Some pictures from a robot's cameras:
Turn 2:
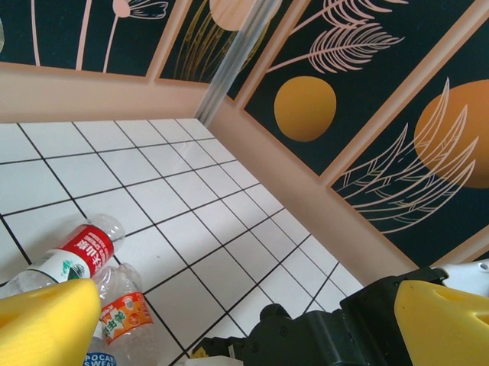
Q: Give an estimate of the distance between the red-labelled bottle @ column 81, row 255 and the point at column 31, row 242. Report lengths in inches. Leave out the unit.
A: 4.0
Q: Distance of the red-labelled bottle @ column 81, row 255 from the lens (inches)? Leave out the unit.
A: 14.6
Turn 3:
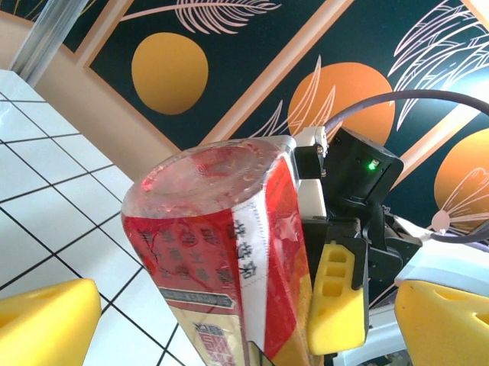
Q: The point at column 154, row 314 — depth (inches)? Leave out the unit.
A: 17.6
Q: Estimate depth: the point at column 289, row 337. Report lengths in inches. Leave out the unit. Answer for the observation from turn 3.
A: 5.3
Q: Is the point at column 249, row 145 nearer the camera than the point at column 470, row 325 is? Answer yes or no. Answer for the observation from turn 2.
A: No.
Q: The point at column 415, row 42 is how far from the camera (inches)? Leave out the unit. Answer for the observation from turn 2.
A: 26.0
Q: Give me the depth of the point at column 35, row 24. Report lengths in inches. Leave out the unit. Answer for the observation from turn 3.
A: 25.4
